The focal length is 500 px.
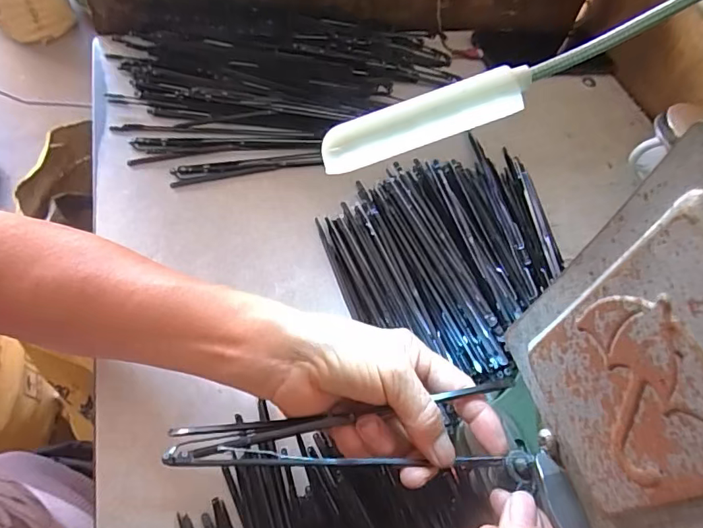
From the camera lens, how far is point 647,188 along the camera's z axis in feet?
0.44

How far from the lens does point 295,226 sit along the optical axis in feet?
1.37

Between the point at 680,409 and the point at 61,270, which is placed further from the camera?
the point at 61,270

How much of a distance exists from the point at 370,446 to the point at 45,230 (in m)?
0.22

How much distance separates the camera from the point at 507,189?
0.48 m

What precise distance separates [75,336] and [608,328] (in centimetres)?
26.6

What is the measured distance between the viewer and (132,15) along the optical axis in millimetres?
518

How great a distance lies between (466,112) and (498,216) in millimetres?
253

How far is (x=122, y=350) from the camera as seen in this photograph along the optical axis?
0.28m

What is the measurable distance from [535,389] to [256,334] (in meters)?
0.14

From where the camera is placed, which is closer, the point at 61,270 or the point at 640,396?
the point at 640,396

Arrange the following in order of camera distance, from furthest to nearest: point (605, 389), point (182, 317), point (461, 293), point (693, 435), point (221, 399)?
point (461, 293) → point (221, 399) → point (182, 317) → point (605, 389) → point (693, 435)

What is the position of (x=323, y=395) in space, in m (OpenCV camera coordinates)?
(-0.014, 0.068, 0.258)

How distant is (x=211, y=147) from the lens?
44.9 cm

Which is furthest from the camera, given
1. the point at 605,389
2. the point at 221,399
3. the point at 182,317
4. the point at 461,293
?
the point at 461,293

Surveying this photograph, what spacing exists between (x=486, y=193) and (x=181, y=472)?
1.091 ft

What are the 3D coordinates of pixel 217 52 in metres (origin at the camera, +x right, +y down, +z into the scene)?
(-0.127, -0.202, 0.479)

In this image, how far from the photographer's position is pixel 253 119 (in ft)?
1.54

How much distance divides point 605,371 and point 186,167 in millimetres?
369

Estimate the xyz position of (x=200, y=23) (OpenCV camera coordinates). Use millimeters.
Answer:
(-154, -244, 511)

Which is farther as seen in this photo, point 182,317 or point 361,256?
point 361,256

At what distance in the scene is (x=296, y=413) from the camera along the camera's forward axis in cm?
26.0

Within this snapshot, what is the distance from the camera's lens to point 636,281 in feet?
0.45
